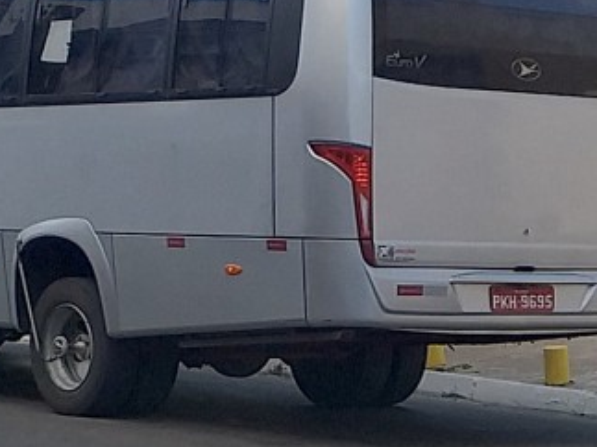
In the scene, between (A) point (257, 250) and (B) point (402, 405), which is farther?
(B) point (402, 405)

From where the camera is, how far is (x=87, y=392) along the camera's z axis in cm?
1198

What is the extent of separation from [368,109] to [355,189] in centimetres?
42

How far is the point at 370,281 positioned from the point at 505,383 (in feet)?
10.8

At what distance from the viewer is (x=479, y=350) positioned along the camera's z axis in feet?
49.4

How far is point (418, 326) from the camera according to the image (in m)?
10.5

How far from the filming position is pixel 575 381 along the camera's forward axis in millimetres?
13531

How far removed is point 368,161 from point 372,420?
2630mm

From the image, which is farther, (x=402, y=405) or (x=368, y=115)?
(x=402, y=405)

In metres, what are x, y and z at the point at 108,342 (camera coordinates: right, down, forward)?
(-1.14, 0.72, 11.79)

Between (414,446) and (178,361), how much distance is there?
1.68m

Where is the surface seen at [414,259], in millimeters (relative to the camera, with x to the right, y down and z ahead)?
(617, 191, 10507)

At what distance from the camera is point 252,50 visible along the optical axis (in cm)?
1083

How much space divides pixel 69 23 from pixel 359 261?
2807mm

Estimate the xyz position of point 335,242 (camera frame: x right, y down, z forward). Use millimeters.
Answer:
(194, 102, 10404)

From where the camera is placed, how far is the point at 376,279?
34.0 feet

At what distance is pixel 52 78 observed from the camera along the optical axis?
478 inches

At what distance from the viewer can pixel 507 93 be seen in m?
10.9

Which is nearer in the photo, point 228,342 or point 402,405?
point 228,342

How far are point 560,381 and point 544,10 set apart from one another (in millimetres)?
3210

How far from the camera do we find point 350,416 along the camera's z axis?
1264cm
